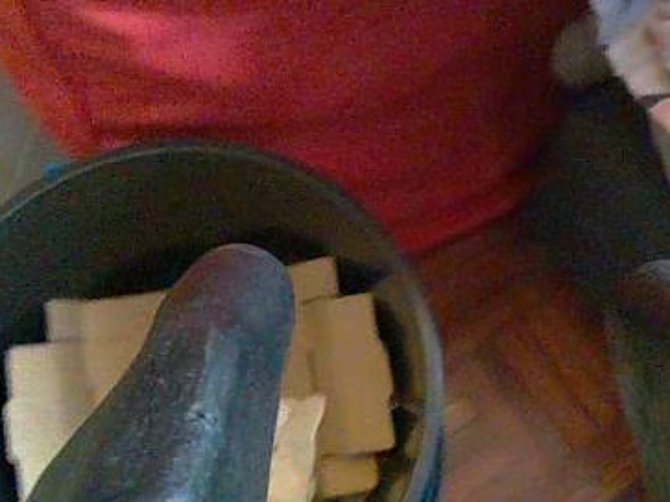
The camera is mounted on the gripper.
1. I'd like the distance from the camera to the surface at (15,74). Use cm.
40.9 centimetres
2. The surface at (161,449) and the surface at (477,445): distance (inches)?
25.1 inches
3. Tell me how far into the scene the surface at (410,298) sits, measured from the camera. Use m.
0.422 metres
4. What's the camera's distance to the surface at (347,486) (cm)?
48.9 centimetres
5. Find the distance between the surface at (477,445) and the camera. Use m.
0.663 metres
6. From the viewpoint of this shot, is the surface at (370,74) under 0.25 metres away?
no
